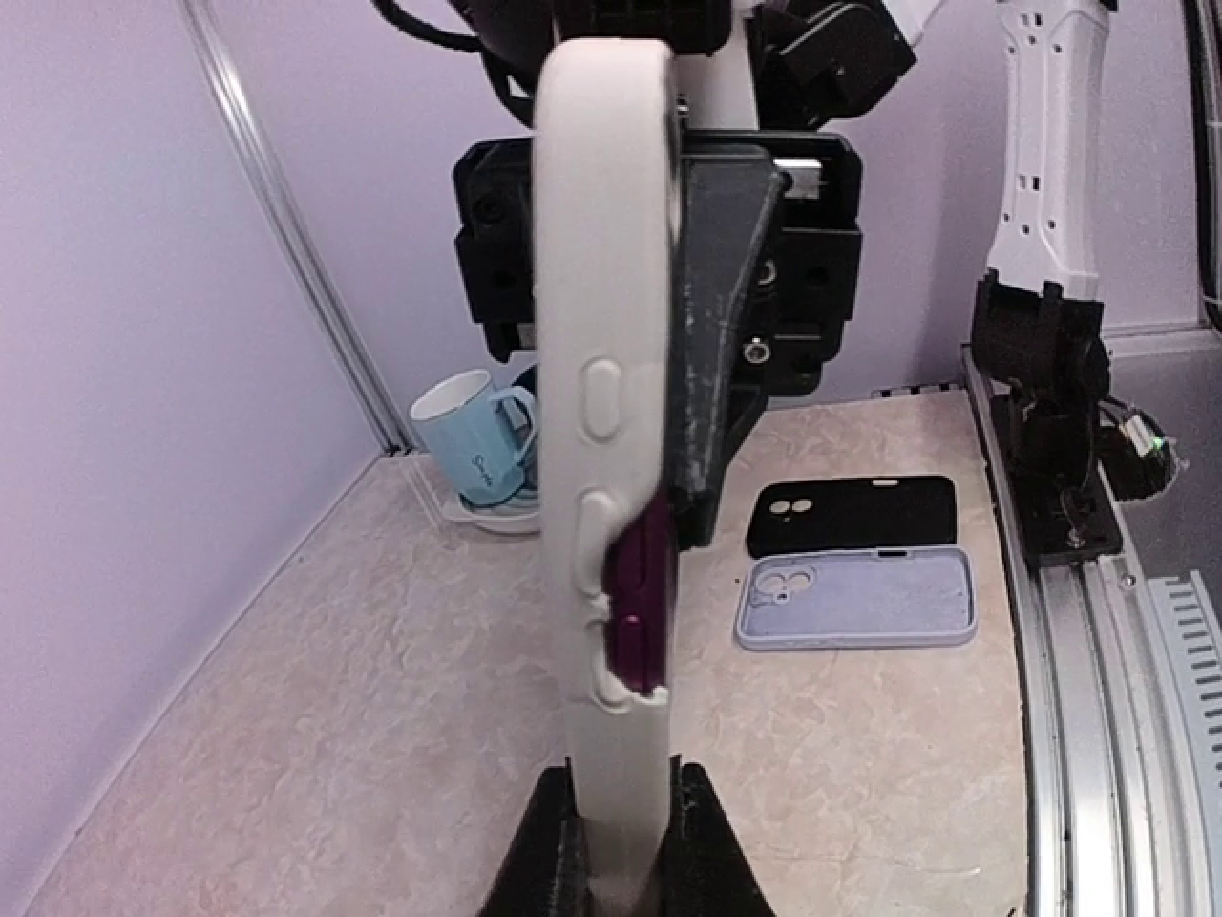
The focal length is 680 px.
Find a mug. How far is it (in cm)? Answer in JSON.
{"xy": [461, 419], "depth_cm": 57.2}
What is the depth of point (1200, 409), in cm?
40.2
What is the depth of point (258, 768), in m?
0.440
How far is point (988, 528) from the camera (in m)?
0.413
